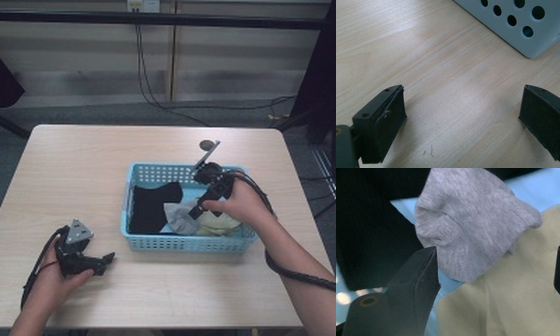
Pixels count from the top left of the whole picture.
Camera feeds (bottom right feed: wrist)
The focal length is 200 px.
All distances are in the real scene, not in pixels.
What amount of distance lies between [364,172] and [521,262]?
0.145 m

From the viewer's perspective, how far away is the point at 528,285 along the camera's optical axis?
0.139m

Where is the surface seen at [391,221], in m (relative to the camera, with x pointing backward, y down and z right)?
(-0.166, -0.024, -0.044)

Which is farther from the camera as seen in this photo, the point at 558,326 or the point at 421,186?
the point at 421,186

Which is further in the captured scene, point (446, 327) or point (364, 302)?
point (446, 327)

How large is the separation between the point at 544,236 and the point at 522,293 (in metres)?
0.045

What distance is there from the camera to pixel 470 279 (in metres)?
0.144

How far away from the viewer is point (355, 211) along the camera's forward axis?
0.533 ft

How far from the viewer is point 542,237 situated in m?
0.140

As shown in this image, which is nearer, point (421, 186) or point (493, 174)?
point (493, 174)

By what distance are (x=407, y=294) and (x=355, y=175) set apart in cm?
13.8

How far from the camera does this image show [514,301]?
0.139m

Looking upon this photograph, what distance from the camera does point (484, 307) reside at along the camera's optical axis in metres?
0.151

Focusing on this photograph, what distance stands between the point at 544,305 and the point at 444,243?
0.280 feet

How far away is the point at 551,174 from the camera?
0.469 ft

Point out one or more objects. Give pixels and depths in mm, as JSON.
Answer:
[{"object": "black sock", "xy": [353, 206], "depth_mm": 163}]

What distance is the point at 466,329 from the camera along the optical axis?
0.150m

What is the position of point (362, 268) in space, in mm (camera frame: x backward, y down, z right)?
(-146, 11, -57)
